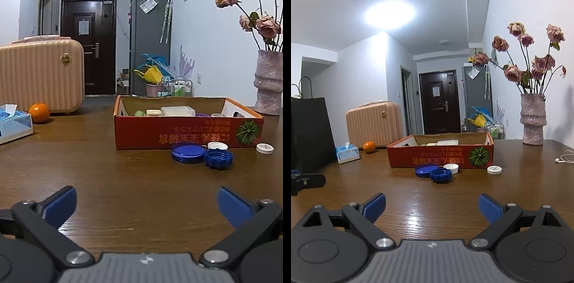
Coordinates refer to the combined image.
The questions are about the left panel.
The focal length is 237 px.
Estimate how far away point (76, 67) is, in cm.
67.4
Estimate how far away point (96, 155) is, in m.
0.452
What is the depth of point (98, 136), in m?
0.545
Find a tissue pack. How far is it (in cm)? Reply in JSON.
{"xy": [5, 123], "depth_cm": 47.6}
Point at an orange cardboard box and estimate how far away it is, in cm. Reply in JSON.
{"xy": [189, 134], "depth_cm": 47.5}
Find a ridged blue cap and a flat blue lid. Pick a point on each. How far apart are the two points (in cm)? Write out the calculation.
Ridged blue cap: at (219, 158), depth ≈ 40.2 cm
Flat blue lid: at (188, 154), depth ≈ 43.1 cm
Difference across the image ≈ 5.2 cm
Depth difference = 43.1 − 40.2 = 2.9 cm
Distance = √(difference across the image² + depth difference²) = √(5.2² + 2.9²) = 6.0 cm
